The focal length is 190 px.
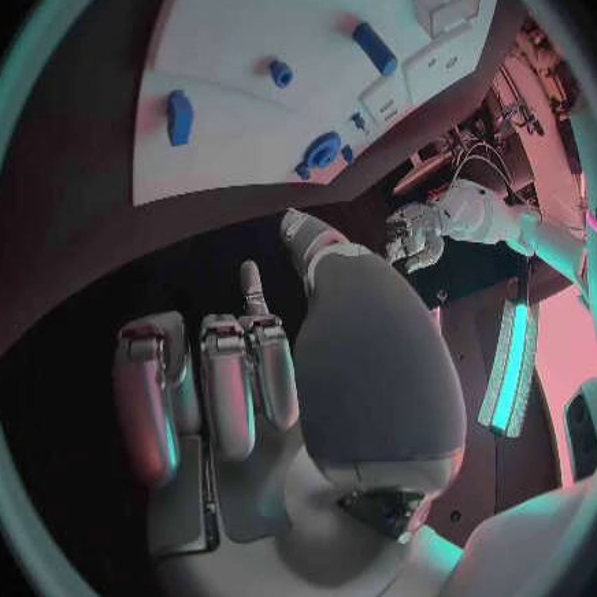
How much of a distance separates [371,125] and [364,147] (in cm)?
7.6

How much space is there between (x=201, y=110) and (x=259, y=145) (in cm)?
8.7

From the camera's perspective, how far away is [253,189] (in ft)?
0.871

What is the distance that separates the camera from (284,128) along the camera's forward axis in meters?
0.167

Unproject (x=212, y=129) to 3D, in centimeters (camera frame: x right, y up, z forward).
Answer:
(-7.2, 11.2, 11.9)

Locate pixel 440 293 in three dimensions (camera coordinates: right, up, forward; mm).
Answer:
(1977, 51, 2114)

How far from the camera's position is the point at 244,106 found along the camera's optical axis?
115 millimetres

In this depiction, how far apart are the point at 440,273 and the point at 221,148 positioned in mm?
2835

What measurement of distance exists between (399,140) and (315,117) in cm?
33.1

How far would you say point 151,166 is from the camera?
4.25 inches

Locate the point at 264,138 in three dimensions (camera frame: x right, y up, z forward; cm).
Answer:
(-3.7, 13.8, 16.9)

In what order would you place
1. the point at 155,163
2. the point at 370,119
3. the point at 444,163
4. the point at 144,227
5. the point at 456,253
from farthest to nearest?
1. the point at 456,253
2. the point at 444,163
3. the point at 370,119
4. the point at 144,227
5. the point at 155,163

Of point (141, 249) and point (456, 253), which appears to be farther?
point (456, 253)

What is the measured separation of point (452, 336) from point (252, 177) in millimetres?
2597

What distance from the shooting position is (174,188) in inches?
5.87

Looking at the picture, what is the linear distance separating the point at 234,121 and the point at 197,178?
0.218 feet

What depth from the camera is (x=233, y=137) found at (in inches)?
5.56

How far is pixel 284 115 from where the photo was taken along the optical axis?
0.488 feet

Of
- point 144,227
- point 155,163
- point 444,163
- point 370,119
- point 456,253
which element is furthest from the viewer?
point 456,253

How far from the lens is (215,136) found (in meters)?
0.128

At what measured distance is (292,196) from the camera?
38.4 centimetres

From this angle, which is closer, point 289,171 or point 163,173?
point 163,173

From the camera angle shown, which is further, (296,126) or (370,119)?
(370,119)
